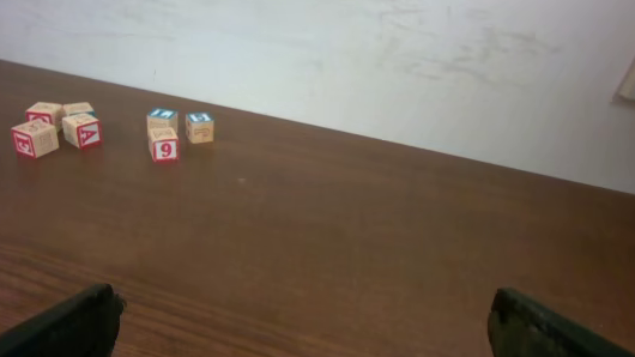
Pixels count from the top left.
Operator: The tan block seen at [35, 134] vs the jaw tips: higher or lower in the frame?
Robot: Higher
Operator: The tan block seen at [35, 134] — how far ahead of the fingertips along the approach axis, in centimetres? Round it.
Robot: 32 cm
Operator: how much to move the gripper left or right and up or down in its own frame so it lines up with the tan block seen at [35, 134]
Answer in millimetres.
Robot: Left by 296 mm; down by 77 mm
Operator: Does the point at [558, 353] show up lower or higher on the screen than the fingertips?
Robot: Lower
